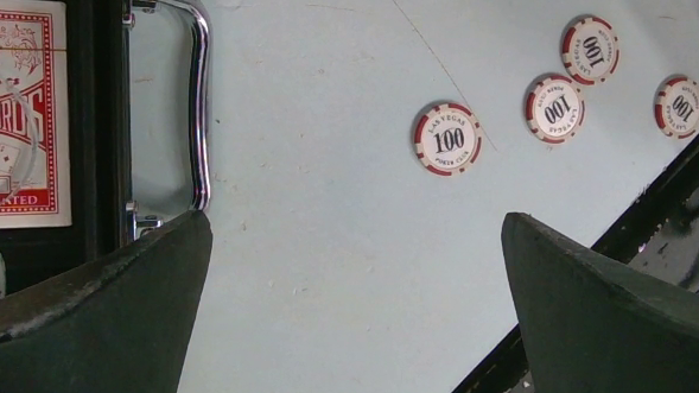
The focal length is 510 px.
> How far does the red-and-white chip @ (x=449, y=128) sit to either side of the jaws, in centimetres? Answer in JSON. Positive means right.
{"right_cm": 5}
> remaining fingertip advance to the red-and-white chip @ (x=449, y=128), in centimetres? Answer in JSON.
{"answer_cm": 11}
